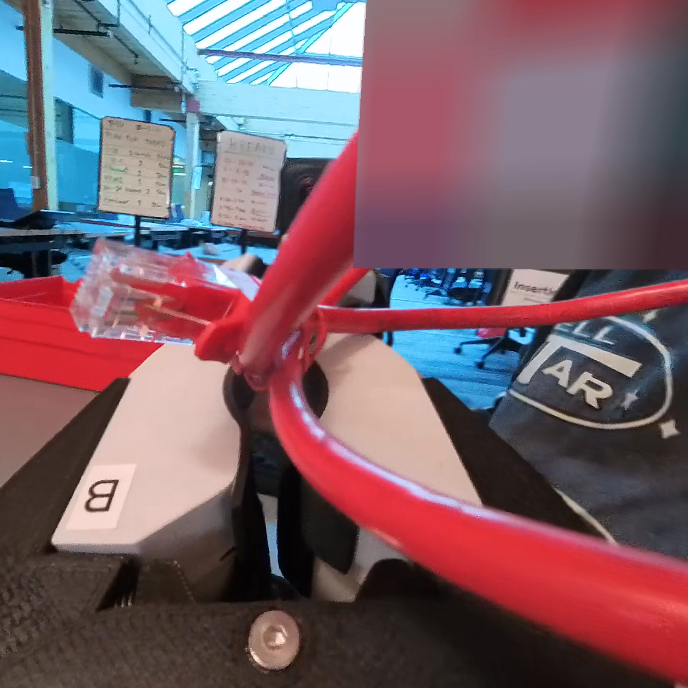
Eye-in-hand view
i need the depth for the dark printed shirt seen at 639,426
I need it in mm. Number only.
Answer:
214
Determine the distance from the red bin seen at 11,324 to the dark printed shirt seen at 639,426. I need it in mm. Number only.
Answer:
585
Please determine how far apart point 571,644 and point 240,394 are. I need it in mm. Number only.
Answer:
68
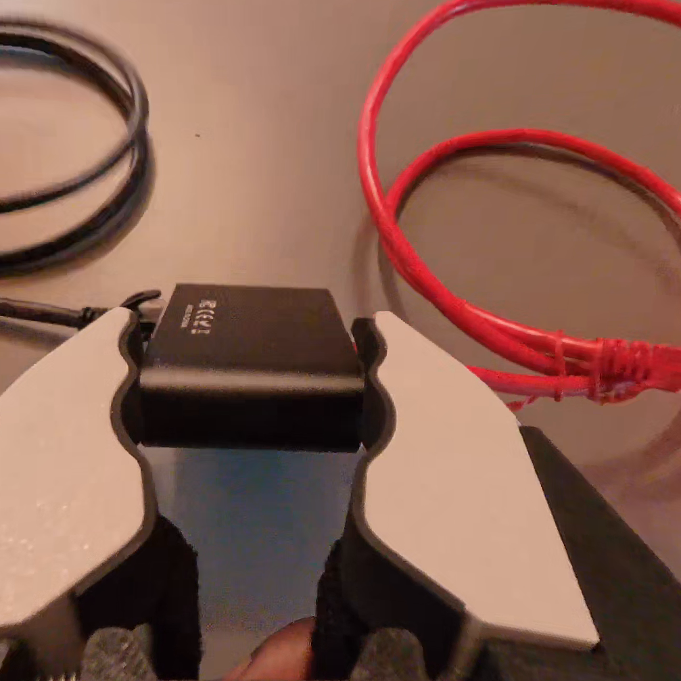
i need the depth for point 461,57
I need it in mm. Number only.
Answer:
271
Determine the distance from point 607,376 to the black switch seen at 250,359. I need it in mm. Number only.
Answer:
103
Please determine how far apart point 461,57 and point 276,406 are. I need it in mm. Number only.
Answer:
226
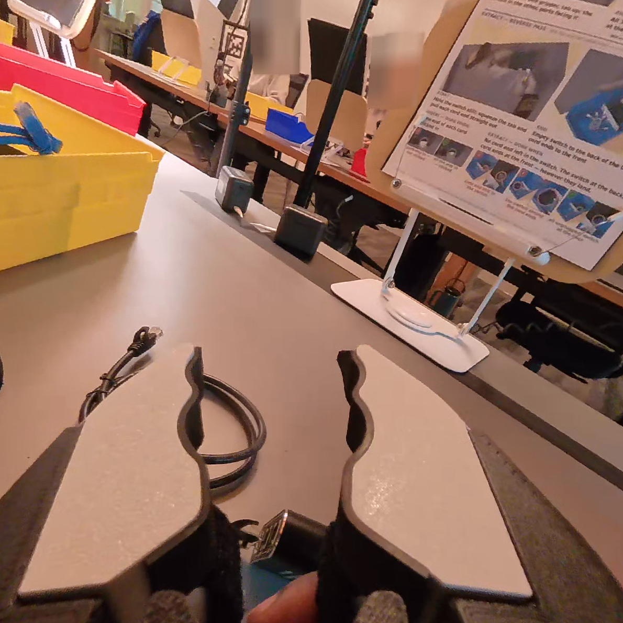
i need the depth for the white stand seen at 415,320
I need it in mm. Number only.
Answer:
631
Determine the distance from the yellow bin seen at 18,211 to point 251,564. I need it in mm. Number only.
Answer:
334
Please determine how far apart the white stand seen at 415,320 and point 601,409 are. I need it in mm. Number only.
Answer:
2733
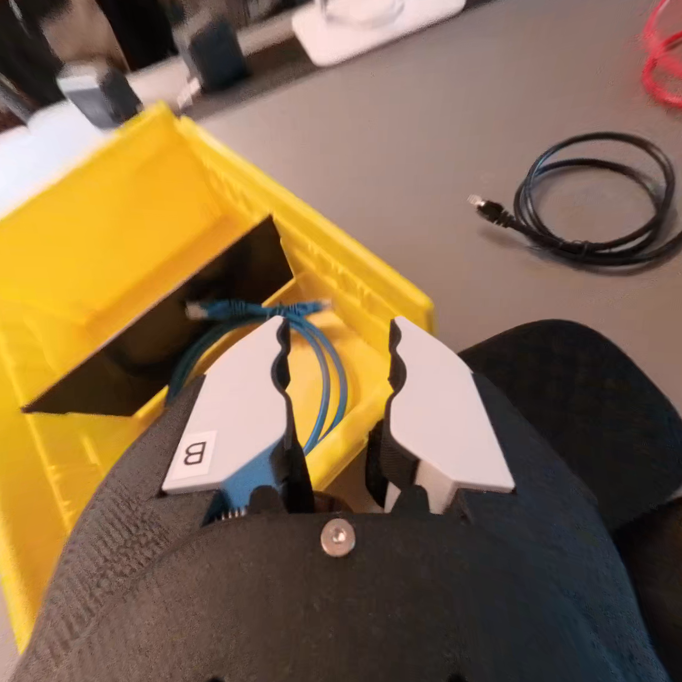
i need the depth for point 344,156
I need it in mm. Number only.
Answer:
326
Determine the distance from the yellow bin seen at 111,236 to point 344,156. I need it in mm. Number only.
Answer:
251
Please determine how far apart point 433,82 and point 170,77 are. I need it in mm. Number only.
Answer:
408
